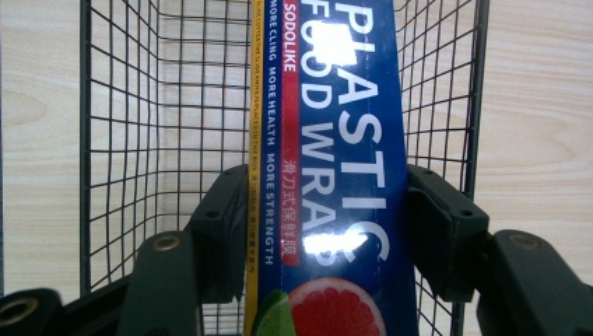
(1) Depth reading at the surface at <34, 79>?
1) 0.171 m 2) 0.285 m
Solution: 1) 0.171 m
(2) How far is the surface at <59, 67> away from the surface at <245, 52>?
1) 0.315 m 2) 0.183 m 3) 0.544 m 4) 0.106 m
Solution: 4) 0.106 m
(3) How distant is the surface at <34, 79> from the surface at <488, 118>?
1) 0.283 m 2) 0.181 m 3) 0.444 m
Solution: 1) 0.283 m
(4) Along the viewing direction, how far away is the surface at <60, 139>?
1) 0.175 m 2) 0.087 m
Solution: 1) 0.175 m
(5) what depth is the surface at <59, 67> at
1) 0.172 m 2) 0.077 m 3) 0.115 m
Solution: 1) 0.172 m
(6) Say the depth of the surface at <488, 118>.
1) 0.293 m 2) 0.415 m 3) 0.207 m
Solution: 3) 0.207 m
